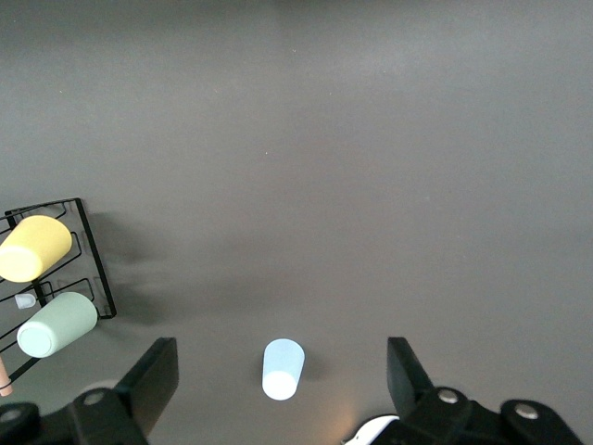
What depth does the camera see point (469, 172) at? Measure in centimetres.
56.7

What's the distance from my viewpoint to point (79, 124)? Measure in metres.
0.575

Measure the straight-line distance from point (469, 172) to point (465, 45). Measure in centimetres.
18.7

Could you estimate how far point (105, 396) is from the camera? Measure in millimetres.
109

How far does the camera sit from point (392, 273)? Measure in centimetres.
62.1

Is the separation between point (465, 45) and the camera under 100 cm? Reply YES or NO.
YES.

